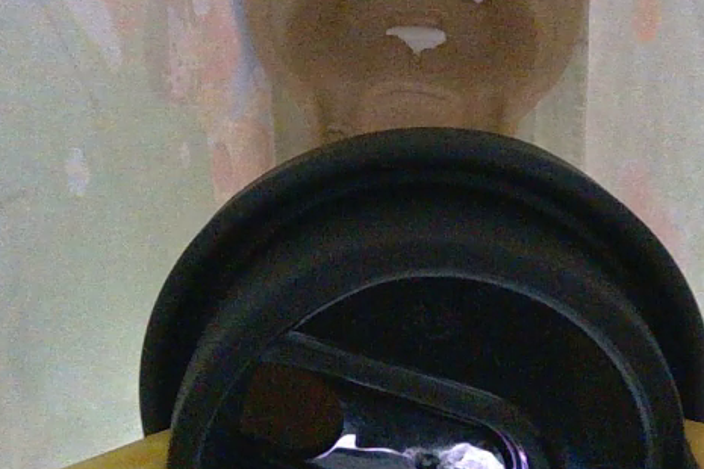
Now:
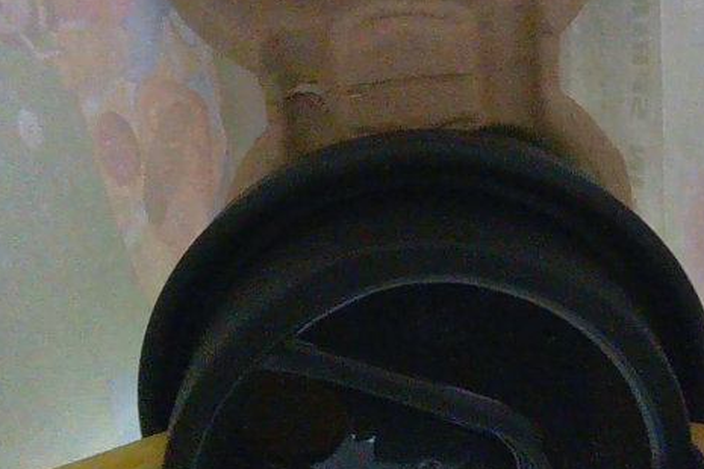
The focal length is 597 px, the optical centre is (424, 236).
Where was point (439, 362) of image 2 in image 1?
moved
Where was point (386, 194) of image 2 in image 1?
moved
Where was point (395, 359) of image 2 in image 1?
moved
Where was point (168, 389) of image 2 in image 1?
on the gripper
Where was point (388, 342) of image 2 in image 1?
moved
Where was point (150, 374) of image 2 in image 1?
on the gripper
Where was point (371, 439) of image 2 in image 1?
moved
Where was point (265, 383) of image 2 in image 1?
on the gripper
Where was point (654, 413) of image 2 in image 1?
on the gripper
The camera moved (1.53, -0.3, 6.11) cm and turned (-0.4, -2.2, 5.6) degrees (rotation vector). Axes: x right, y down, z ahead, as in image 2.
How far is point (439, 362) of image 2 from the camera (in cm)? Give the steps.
In image 1: it moved, so can't triangulate
Depth ≈ 7.4 cm
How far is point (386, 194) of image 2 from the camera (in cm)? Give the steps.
In image 1: it moved, so can't triangulate
Depth ≈ 8.3 cm
